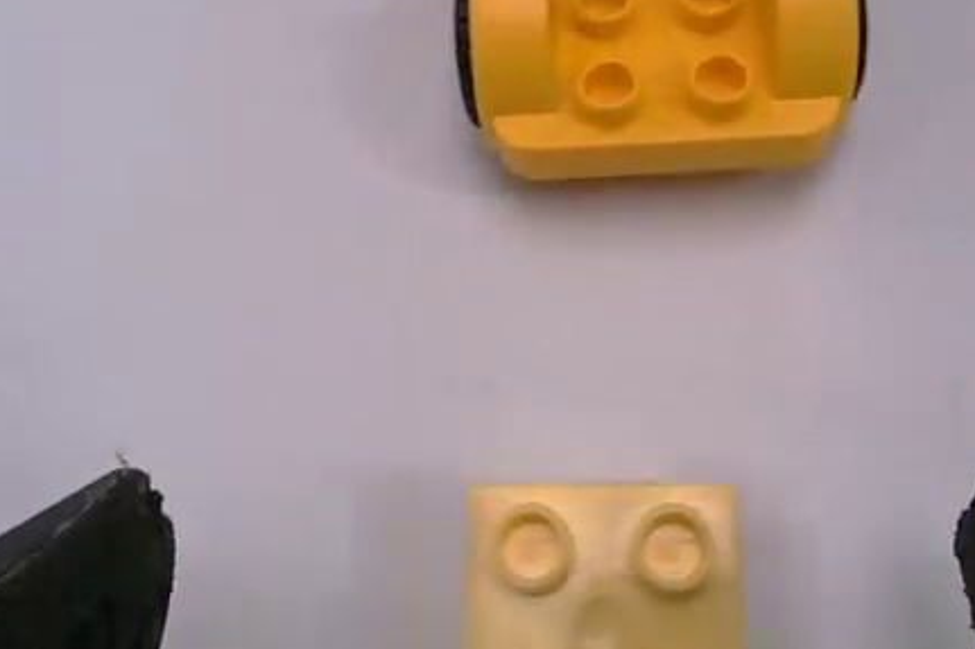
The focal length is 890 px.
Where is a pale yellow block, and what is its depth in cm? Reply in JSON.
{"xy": [600, 613], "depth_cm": 9.7}
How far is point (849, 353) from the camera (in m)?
0.130
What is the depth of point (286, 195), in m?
0.149
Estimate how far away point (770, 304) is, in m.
0.134
